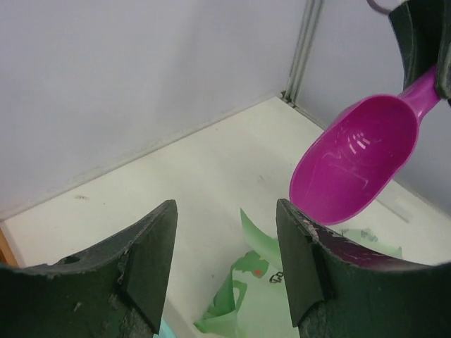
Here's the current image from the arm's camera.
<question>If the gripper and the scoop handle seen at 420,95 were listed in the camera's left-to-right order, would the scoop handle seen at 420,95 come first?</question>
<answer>no</answer>
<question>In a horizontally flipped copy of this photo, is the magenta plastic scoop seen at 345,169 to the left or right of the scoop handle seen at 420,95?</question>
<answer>right</answer>
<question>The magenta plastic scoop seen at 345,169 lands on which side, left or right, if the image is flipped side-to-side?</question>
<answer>left</answer>
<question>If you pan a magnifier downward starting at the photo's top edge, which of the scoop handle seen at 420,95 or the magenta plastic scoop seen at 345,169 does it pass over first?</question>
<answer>the scoop handle</answer>
